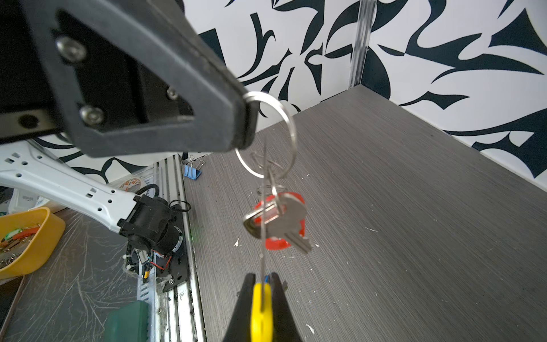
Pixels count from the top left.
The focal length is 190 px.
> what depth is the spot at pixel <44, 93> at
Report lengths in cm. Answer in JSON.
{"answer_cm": 7.6}
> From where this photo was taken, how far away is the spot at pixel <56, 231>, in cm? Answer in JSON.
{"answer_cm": 53.1}
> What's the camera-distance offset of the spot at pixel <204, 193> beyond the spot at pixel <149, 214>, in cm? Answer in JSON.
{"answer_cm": 17.8}
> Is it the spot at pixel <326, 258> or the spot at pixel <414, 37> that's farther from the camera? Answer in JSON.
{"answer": "spot at pixel <414, 37>"}
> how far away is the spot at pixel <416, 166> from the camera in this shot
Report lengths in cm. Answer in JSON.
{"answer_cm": 46.6}
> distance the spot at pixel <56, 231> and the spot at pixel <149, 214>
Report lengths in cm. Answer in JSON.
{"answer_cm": 39.5}
